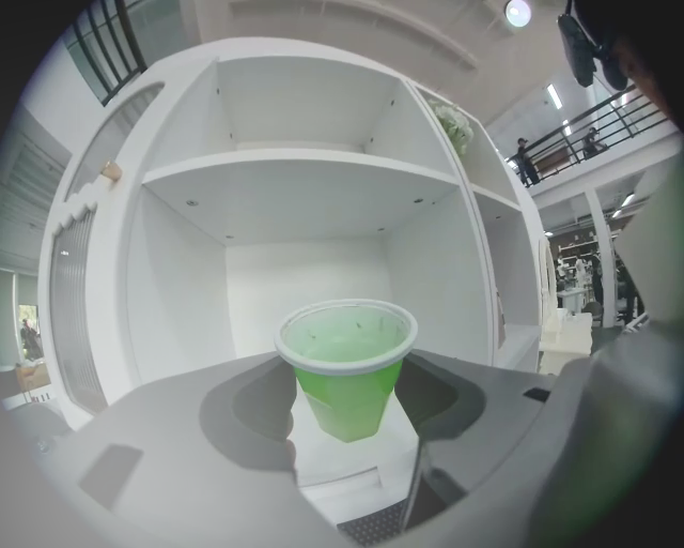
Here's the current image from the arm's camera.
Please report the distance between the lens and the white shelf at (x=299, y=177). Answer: 6.0 inches
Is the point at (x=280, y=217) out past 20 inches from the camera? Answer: No
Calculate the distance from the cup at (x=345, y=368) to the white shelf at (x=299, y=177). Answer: 6.9 inches
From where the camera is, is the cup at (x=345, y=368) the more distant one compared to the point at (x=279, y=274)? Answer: No
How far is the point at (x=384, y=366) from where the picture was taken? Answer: 2.2 inches
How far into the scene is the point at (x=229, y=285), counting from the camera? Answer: 12.1 inches
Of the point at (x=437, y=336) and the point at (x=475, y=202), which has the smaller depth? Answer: The point at (x=475, y=202)
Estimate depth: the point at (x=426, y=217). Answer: 10.2 inches
